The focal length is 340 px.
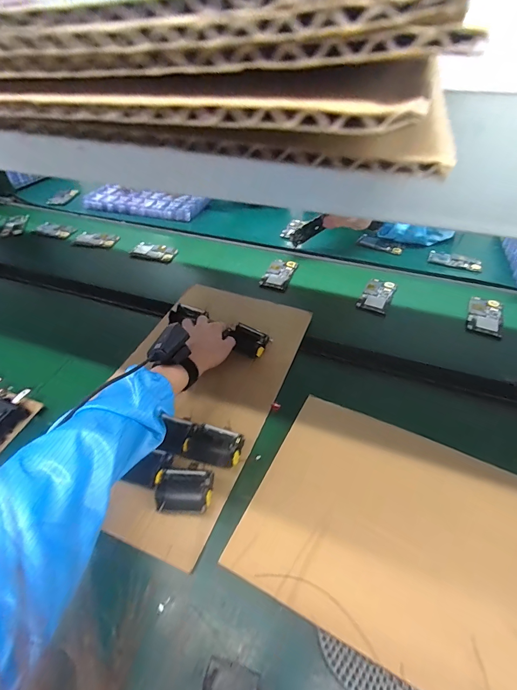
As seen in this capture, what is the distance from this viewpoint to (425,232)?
917 mm

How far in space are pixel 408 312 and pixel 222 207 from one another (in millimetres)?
720

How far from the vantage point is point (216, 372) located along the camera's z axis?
0.62 metres

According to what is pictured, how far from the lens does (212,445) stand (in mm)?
510

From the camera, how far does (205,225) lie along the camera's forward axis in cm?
105.9

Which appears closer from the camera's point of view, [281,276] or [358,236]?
[281,276]

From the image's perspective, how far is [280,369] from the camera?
0.63 m

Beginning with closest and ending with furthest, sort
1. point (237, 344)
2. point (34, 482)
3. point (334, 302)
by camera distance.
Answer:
1. point (34, 482)
2. point (237, 344)
3. point (334, 302)

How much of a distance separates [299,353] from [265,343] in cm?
7.2

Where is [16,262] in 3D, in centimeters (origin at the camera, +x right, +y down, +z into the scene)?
(-75.6, -25.9, 105.3)

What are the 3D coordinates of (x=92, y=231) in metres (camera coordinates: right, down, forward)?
(-0.497, -0.338, 1.009)

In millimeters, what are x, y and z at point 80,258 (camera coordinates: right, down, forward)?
(-529, -256, 1003)

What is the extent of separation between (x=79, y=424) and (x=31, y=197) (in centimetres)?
127.4

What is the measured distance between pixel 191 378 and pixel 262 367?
6.27 inches

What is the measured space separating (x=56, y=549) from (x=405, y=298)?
0.76 meters

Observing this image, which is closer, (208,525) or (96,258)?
(208,525)

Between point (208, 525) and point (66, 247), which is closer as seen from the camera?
point (208, 525)

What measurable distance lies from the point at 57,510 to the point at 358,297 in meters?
0.69

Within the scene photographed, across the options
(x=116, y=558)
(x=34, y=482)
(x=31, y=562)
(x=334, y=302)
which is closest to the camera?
(x=31, y=562)

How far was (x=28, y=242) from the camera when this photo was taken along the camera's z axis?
1.05m

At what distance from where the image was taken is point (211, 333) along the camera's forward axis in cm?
59.2

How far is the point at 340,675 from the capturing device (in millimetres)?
336

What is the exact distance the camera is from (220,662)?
13.64 inches
